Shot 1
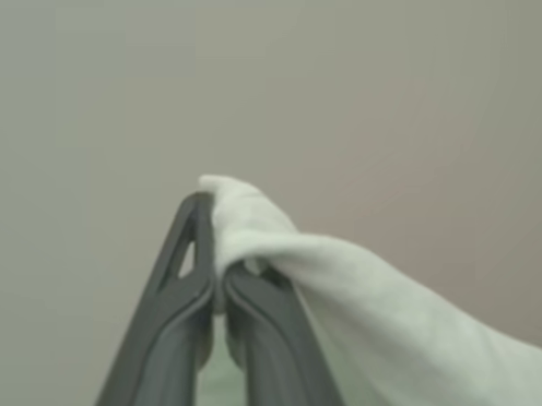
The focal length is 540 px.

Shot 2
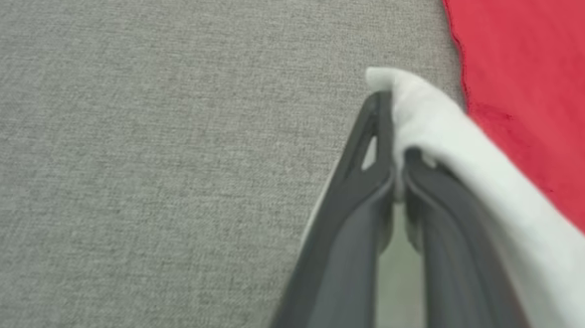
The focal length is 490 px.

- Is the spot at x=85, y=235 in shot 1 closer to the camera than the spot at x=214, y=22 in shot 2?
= no
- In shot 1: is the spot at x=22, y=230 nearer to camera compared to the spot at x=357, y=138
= yes
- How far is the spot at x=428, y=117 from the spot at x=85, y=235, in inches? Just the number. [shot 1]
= 9
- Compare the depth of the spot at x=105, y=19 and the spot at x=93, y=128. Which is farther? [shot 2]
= spot at x=105, y=19
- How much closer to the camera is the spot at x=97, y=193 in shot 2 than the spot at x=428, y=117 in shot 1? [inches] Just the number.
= 6
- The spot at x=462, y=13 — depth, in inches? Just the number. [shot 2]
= 9
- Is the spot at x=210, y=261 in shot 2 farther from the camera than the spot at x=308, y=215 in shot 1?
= no
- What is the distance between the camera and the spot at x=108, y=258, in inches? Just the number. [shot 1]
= 12
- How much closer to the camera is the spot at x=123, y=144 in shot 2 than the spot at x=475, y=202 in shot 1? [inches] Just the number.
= 7
